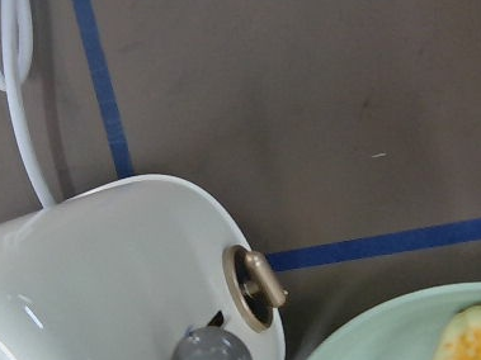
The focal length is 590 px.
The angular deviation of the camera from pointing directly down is 16°.
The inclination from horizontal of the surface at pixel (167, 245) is 90°.
